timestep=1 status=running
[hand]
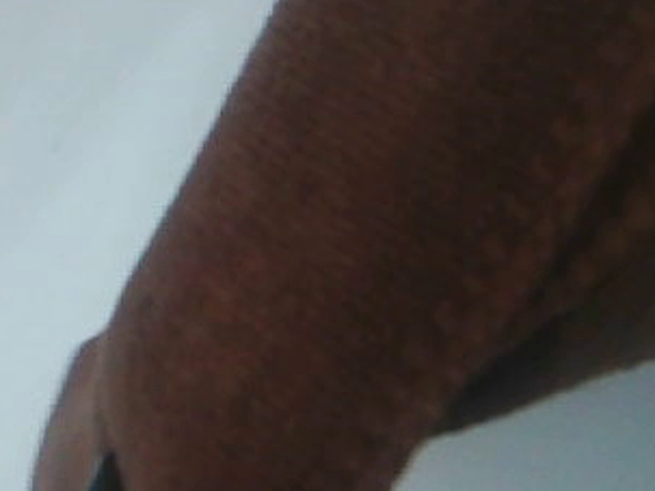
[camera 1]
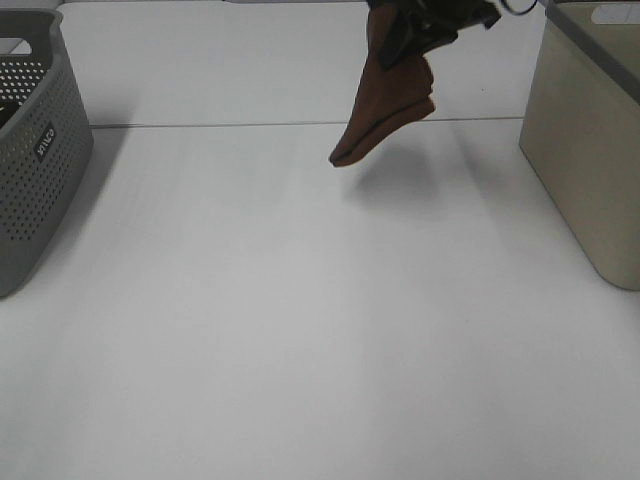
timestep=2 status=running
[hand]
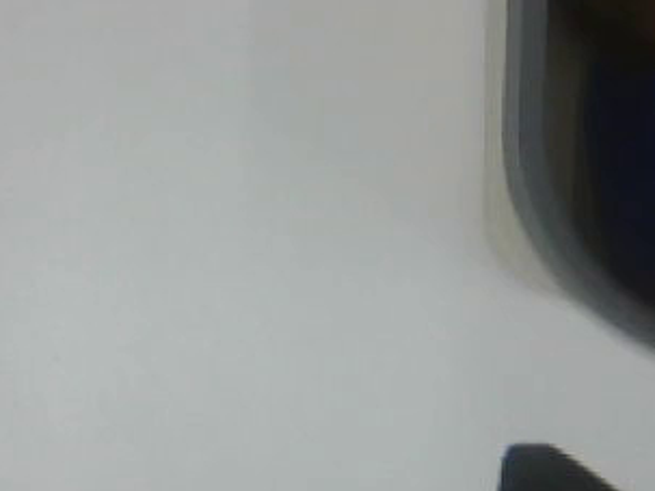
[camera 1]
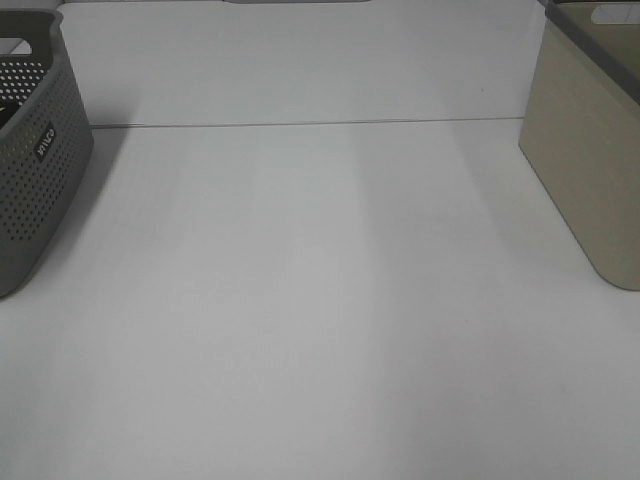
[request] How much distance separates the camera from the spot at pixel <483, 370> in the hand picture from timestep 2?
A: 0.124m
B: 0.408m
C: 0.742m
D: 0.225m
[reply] B
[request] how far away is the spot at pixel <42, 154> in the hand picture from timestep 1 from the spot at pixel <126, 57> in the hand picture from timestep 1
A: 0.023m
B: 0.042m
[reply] B
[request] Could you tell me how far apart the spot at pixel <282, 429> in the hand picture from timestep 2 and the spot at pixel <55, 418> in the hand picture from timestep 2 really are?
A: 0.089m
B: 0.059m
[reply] A
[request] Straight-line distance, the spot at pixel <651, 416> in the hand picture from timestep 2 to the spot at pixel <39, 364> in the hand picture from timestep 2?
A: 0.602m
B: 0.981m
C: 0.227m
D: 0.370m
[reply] C
